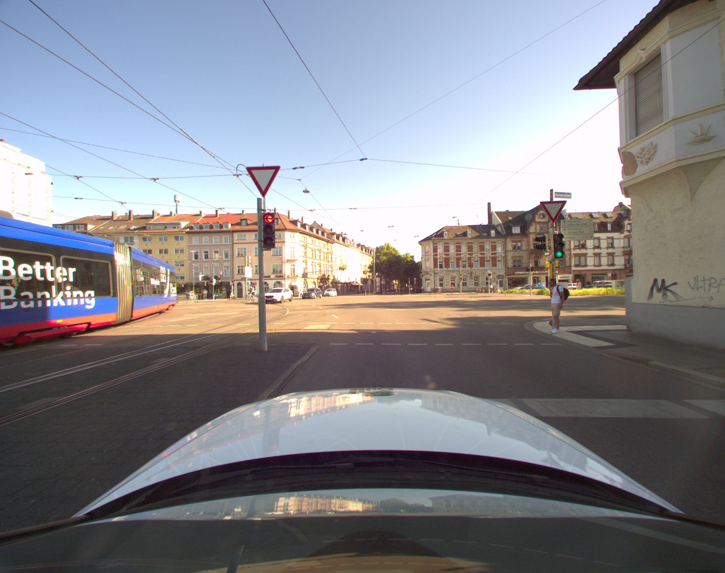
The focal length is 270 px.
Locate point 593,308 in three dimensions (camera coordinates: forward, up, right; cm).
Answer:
(1543, -133, 1288)

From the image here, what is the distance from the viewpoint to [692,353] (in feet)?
17.7

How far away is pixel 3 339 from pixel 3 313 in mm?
612

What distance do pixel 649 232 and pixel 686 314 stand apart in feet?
7.14

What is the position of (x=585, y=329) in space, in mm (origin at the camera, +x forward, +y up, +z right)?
(8446, -1368, 6779)

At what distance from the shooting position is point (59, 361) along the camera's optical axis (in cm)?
551

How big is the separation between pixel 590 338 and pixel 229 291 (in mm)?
62913

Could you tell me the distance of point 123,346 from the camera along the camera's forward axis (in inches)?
277

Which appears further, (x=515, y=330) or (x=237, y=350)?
(x=515, y=330)

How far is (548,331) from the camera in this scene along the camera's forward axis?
8607 mm

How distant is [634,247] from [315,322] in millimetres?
10362

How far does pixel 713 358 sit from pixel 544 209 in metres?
5.49

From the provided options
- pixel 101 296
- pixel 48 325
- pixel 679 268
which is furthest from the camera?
pixel 101 296

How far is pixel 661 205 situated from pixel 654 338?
3.26 metres

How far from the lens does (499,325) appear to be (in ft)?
32.8

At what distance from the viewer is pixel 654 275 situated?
275 inches

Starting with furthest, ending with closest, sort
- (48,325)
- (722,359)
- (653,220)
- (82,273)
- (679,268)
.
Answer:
(82,273)
(48,325)
(653,220)
(679,268)
(722,359)

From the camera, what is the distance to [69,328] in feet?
26.6

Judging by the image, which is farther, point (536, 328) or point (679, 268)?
point (536, 328)

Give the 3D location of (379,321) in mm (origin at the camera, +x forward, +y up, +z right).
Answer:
(11355, -1493, 520)

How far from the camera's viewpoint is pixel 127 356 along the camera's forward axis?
230 inches

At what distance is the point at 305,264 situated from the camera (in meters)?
62.4

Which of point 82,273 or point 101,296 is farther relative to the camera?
point 101,296
